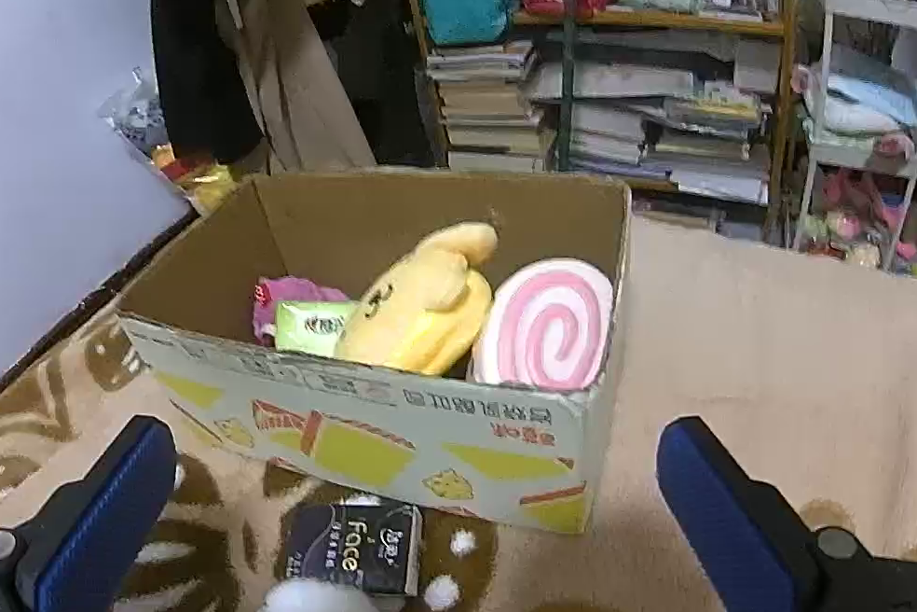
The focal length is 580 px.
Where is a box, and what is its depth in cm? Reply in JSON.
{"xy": [510, 454], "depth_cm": 21.7}
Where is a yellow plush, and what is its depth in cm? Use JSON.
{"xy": [421, 312], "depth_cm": 24.1}
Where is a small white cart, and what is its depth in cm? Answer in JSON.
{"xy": [856, 4], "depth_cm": 53.4}
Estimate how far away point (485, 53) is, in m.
0.999
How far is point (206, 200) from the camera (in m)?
1.203
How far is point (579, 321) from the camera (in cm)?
23.0
